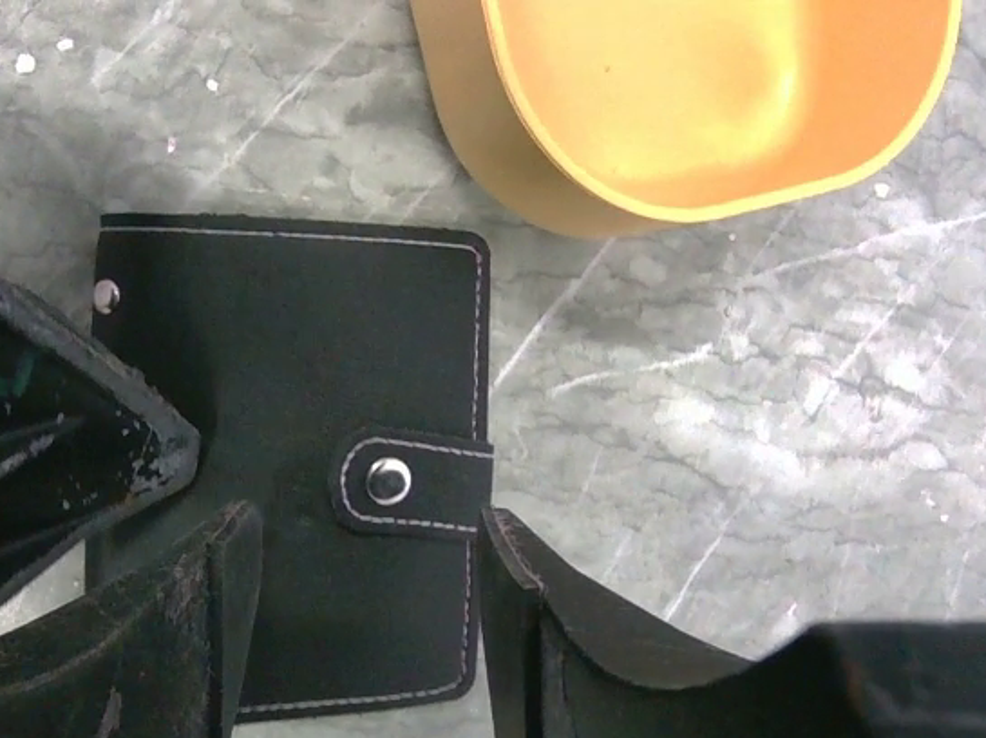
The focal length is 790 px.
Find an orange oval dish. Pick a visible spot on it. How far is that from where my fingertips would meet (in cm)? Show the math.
Where the fingertips would meet: pixel (367, 529), depth: about 14.9 cm
Orange oval dish: pixel (641, 116), depth: about 18.3 cm
Forward = object depth - fingertip depth = 18.3 - 14.9 = 3.4 cm
Right of the fingertips: about 6.3 cm
Down from the fingertips: about -9.2 cm
Distance = sqrt(forward^2 + right^2 + down^2) = sqrt(3.4^2 + 6.3^2 + (-9.2)^2) = 11.7 cm
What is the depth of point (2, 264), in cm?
15.7
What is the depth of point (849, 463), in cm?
21.5
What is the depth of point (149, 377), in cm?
15.2
